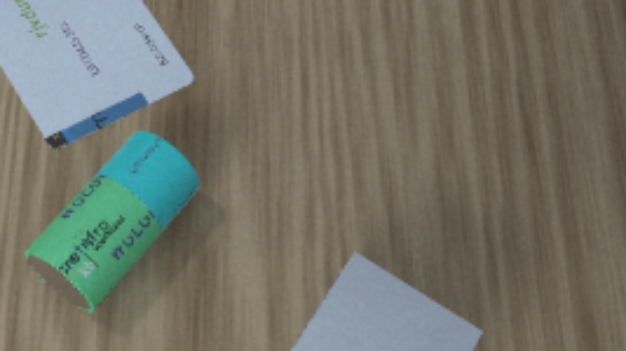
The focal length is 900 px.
The battery at pixel 113,221 from the card at pixel 64,24, distance? Answer in a sentence. In the real scene, the battery at pixel 113,221 and the card at pixel 64,24 are separated by 3.5 inches, point to point.
The point at 357,286 from the point at 395,62, distance? Answer in a sentence. In the real scene, the point at 357,286 and the point at 395,62 are separated by 4.0 inches, point to point.
The point at 592,326 from the point at 439,22, distance? Answer in a sentence. In the real scene, the point at 592,326 and the point at 439,22 are separated by 4.5 inches, point to point.
The point at 528,242 from the point at 549,76, distance? Answer in a sentence. In the real scene, the point at 528,242 and the point at 549,76 are separated by 2.5 inches, point to point.
What's nearer the camera in this picture, the card at pixel 64,24 or the battery at pixel 113,221? Answer in a sentence. Looking at the card at pixel 64,24 and the battery at pixel 113,221, what sits nearer the lens is the battery.
What distance is the point at 528,242 from the camera at? Answer in a sentence. Measured from the camera, the point at 528,242 is 11.7 inches away.
